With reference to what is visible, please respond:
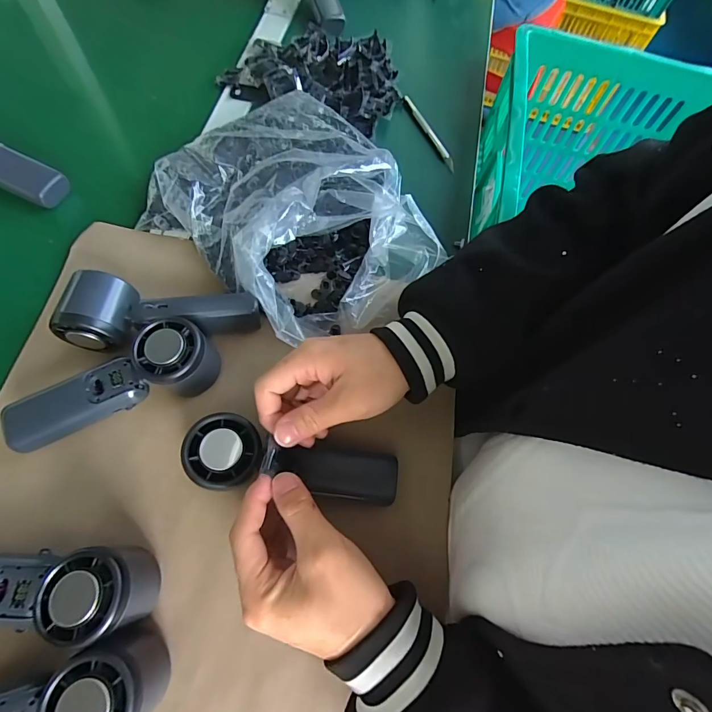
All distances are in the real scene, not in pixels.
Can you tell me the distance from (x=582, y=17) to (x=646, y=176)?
1577mm

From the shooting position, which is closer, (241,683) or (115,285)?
(241,683)

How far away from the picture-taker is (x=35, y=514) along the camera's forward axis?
1.027 ft

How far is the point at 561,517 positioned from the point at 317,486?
0.584ft

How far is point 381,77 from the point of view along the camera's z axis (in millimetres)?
543

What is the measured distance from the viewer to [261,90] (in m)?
0.52

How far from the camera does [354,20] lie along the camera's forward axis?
0.61m

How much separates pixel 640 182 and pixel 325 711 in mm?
424

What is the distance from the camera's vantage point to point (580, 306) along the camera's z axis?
0.841ft

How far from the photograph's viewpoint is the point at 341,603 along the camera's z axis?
0.724 ft

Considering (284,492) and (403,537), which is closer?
(284,492)

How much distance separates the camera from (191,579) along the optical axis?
30.6cm

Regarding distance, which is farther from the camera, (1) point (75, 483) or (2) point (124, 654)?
(1) point (75, 483)

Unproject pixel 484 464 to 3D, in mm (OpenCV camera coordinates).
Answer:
(95, 80, 297)

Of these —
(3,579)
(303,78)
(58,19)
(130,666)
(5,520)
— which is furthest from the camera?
(58,19)

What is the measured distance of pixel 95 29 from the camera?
73.0cm

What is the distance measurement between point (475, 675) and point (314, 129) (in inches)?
19.76

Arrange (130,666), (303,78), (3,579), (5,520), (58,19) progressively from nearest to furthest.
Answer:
(130,666) → (3,579) → (5,520) → (303,78) → (58,19)

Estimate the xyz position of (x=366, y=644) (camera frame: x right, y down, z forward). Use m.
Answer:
(0.006, 0.157, 0.219)

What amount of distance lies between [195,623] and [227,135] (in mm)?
453

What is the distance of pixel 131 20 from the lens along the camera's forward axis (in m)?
0.72

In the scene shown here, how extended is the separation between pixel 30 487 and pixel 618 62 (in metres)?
0.85

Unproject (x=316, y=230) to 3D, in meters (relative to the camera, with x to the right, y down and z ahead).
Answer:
(-0.041, -0.131, 0.416)
